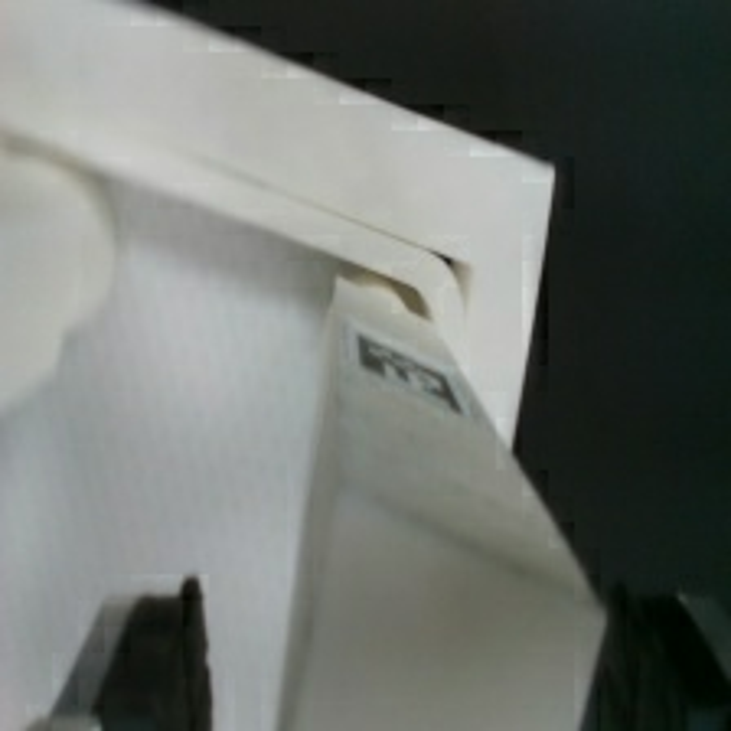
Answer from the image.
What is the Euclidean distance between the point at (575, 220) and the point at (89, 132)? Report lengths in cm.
~15.6 cm.

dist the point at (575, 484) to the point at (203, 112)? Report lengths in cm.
~14.9 cm.

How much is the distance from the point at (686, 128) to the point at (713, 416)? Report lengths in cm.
~6.2 cm.

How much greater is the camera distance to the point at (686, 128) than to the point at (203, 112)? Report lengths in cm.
~3.6 cm.

